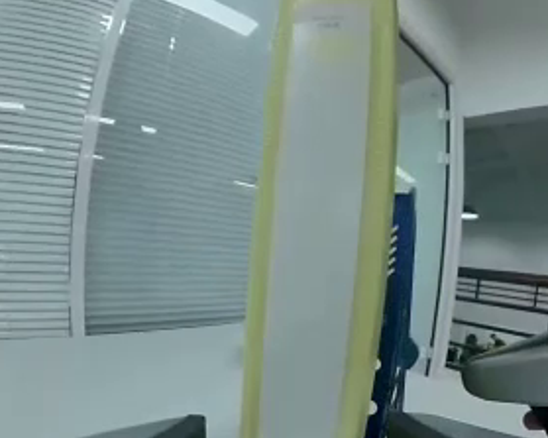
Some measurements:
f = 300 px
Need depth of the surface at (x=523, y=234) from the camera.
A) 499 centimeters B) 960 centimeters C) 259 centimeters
A
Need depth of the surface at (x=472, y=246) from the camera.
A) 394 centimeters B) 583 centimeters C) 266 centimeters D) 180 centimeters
B
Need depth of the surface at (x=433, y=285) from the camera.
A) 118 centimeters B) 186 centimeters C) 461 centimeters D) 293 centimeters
B
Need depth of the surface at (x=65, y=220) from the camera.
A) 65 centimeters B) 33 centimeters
A
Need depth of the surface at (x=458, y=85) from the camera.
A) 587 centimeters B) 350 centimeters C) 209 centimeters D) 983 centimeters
C
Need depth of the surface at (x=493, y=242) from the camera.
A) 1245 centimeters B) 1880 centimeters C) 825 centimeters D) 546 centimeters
D
